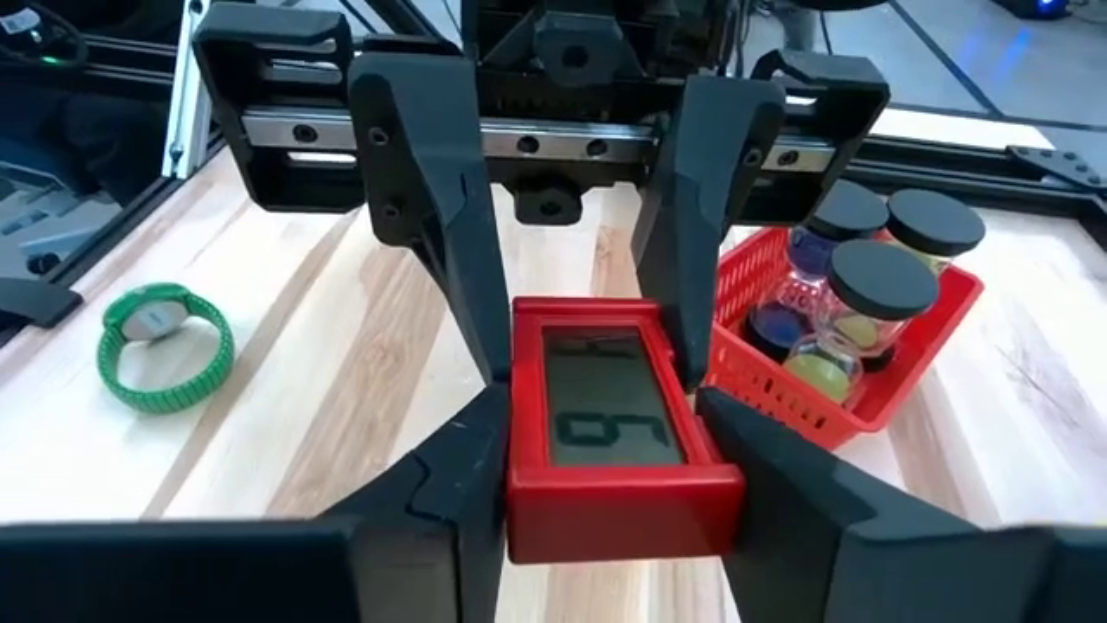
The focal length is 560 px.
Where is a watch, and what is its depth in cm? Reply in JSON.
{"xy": [147, 314], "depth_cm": 30.4}
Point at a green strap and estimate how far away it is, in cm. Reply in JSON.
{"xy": [163, 400], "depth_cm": 28.2}
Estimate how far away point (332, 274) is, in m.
0.371
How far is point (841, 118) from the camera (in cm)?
16.4
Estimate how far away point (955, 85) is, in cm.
292.2
